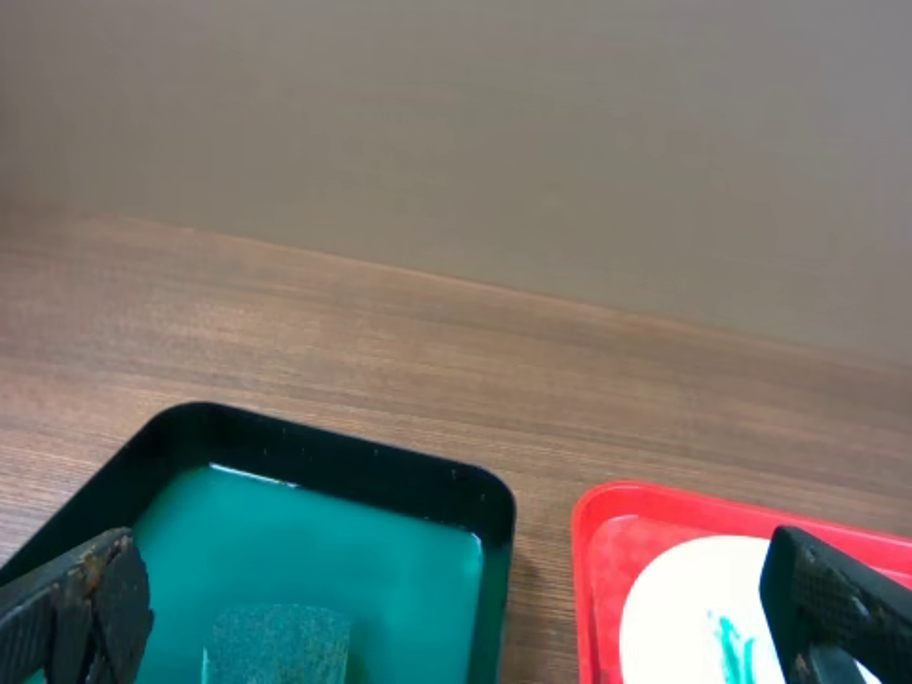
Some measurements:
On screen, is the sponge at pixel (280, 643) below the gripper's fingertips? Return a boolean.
True.
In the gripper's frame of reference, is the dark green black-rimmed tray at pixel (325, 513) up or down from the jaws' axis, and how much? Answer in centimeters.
Down: 14.9 centimeters.
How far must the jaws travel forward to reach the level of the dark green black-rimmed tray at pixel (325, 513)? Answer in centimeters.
17.9 centimeters.
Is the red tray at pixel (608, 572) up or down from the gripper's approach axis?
Down.
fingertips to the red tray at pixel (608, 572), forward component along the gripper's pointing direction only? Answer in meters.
0.165 meters.
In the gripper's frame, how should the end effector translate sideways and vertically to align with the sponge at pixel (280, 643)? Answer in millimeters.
Left: 66 millimeters, then down: 127 millimeters.
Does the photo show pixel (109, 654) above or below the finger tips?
Below.
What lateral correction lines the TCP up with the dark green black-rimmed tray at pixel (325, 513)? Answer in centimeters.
Left: 6.9 centimeters.
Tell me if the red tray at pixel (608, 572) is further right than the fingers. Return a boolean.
True
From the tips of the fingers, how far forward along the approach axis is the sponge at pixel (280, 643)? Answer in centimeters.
8.4 centimeters.
